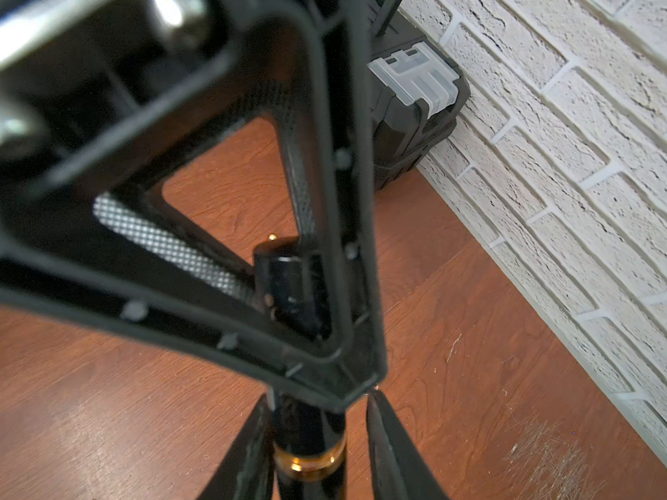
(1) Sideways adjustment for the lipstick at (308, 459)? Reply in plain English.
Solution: 0.2 inches to the left or so.
